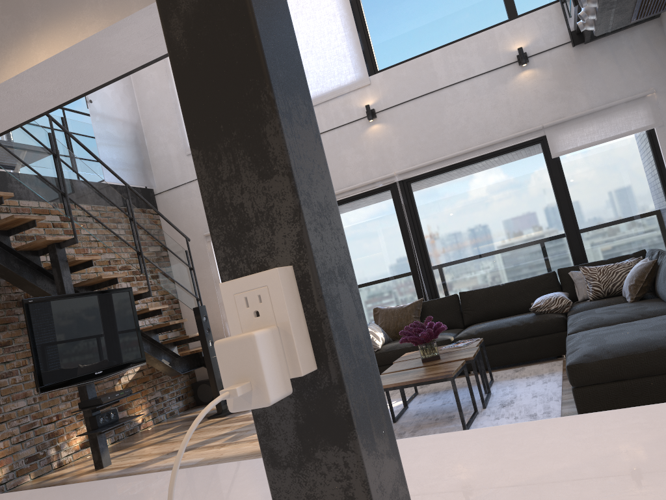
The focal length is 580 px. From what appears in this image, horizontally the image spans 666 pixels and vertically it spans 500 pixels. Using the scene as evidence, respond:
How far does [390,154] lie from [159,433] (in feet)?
12.9

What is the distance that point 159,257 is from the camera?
19.9 ft

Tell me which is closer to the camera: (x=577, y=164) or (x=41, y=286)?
(x=41, y=286)

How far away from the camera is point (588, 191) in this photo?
587 centimetres

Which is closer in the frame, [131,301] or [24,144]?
[24,144]

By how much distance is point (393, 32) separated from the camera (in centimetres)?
656

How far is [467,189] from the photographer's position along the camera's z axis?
20.8 feet

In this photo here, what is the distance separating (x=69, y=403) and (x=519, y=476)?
19.5ft

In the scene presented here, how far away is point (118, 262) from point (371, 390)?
22.4 feet

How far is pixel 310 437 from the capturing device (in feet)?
1.71

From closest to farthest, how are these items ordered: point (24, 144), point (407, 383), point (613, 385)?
point (613, 385) → point (407, 383) → point (24, 144)

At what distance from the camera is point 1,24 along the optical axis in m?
2.52

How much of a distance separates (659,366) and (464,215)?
3.72 metres

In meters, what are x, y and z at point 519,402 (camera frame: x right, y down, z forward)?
(1.21, 0.93, 3.74)

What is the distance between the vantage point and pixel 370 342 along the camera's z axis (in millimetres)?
596

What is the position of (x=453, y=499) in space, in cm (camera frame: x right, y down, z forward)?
(14, 28, 66)

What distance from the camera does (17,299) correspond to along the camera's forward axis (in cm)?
553

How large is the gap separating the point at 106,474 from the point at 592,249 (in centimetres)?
499

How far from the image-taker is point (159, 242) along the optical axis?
6107mm

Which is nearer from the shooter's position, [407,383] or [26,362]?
[407,383]

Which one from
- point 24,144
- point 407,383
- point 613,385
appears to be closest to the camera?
point 613,385

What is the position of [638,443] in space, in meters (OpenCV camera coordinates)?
(0.37, 0.22, 0.69)

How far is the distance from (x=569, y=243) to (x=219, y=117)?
5959mm
